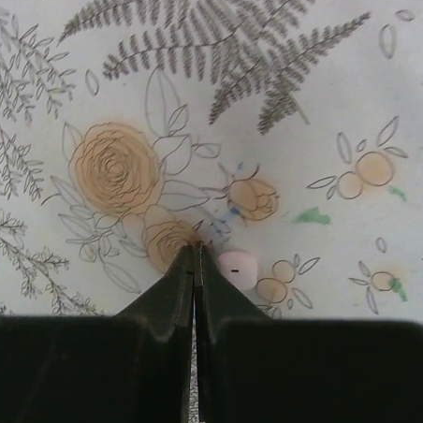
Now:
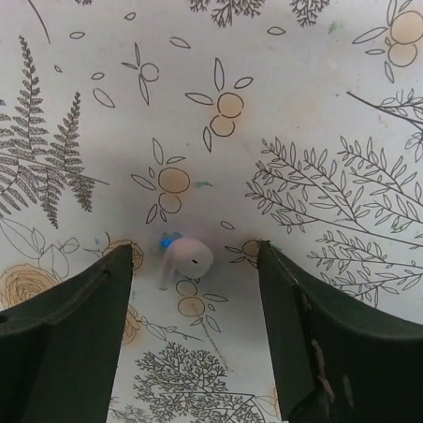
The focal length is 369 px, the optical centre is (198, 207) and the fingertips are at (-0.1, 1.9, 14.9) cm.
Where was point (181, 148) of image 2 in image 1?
[412, 146]
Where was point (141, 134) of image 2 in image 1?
[388, 104]
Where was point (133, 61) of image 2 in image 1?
out of view
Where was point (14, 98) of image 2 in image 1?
out of view
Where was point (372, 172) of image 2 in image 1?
out of view
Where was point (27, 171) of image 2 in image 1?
[236, 47]
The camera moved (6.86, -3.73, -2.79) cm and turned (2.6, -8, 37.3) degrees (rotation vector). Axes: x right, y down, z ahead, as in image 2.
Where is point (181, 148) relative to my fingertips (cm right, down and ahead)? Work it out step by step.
Same point in image 1: (412, 146)
Lens distortion: small
Corrected for the turn = (412, 146) rotated by (-2.6, 8, -37.3) degrees = (395, 16)
Parallax in x = 395 - 181 = 214 px
Pixels from centre = 395 - 198 = 197 px
Depth = (focal length * move right - pixels from centre * move ahead) / parallax = (369 * 6.86 - 197 * (-2.79)) / 214 = (2531.34 - (-549.63)) / 214 = 3080.97 / 214 = 14.4 cm
Right of the camera = (x - centre x) * depth / focal length = (181 - 198) * 14.4 / 369 = -0.7 cm
Down from the camera = (y - centre y) * depth / focal length = (148 - 207) * 14.4 / 369 = -2.3 cm
From the fingertips = (right, down, depth) - fingertips = (-0.7, -2.3, 14.4) - (-0.1, 1.9, 14.9) = (-0.6, -4.2, -0.5) cm
Between the fingers? no
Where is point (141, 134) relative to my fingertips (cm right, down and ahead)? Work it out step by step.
Same point in image 1: (388, 104)
Lens distortion: small
Corrected for the turn = (388, 104) rotated by (-2.6, 8, -37.3) degrees = (345, 0)
Parallax in x = 345 - 141 = 204 px
Pixels from centre = 345 - 198 = 147 px
Depth = (focal length * move right - pixels from centre * move ahead) / parallax = (369 * 6.86 - 147 * (-2.79)) / 204 = (2531.34 - (-410.13)) / 204 = 2941.47 / 204 = 14.4 cm
Right of the camera = (x - centre x) * depth / focal length = (141 - 198) * 14.4 / 369 = -2.2 cm
Down from the camera = (y - centre y) * depth / focal length = (134 - 207) * 14.4 / 369 = -2.8 cm
From the fingertips = (right, down, depth) - fingertips = (-2.2, -2.8, 14.4) - (-0.1, 1.9, 14.9) = (-2.1, -4.7, -0.5) cm
Between the fingers? no
